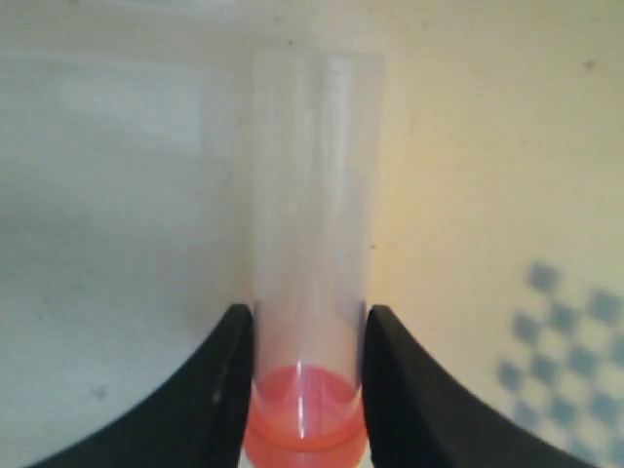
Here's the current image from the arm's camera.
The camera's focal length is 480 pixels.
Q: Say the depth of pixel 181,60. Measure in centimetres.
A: 11.1 centimetres from the camera.
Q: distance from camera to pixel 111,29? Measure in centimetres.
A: Around 10.1 centimetres.
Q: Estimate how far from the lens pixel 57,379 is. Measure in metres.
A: It's 0.123 metres away.
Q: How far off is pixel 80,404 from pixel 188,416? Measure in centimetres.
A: Looks like 7.5 centimetres.
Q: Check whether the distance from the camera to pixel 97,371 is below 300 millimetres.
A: Yes
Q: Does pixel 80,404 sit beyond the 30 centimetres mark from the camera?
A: No
